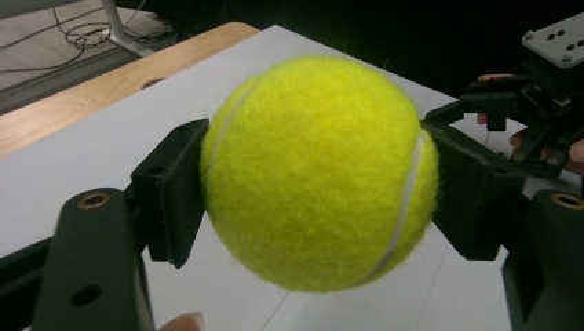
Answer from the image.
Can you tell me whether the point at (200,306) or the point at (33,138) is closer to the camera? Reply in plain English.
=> The point at (200,306) is closer.
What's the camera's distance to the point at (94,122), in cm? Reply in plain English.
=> Estimated at 33.9 centimetres.
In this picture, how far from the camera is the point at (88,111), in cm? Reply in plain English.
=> I'd estimate 38.1 centimetres.
